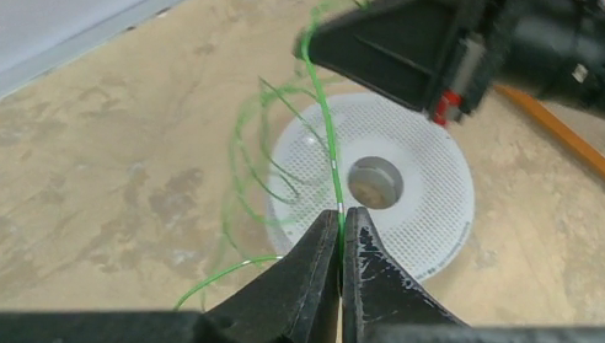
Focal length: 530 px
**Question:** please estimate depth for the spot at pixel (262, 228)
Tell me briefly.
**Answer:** Close to 53.6 cm.

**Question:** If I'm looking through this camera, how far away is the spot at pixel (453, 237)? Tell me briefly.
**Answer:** 48.5 cm or so.

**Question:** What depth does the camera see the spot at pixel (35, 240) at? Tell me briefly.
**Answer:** Roughly 50.4 cm.

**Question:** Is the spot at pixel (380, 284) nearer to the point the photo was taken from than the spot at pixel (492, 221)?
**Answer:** yes

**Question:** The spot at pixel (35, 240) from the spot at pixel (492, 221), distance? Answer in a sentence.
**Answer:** My estimate is 45.0 cm.

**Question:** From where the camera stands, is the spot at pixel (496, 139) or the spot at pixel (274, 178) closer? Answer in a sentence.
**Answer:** The spot at pixel (274, 178) is nearer.

